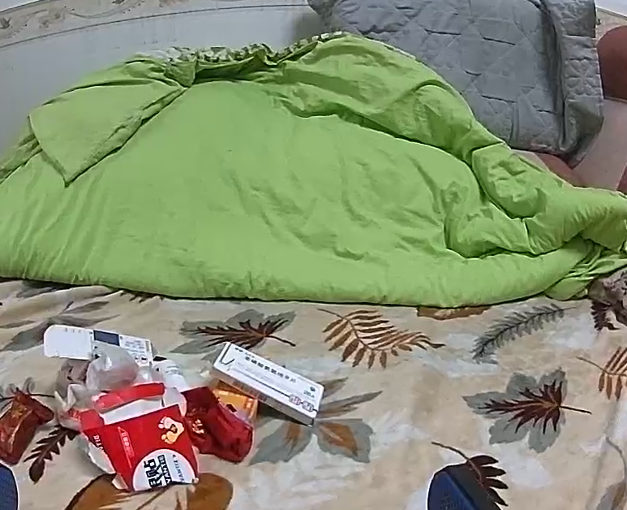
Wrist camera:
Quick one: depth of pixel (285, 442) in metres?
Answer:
0.439
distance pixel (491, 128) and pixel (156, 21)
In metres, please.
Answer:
0.762
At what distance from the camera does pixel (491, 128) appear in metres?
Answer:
0.989
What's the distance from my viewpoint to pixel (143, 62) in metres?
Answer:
0.868
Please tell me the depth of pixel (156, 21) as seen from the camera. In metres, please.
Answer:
1.006
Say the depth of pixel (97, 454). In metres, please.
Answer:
0.350
